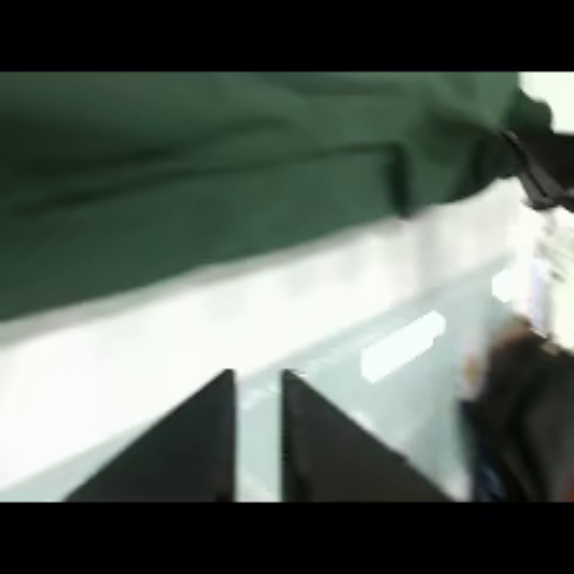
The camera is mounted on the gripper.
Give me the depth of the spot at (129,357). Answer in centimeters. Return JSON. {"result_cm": 32.0}
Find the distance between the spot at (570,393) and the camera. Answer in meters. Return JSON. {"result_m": 0.785}
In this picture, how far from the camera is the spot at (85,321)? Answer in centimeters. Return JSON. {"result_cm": 29.7}
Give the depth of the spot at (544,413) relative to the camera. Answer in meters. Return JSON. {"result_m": 0.770}
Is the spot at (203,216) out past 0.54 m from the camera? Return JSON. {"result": false}
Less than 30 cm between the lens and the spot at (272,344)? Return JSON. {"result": false}
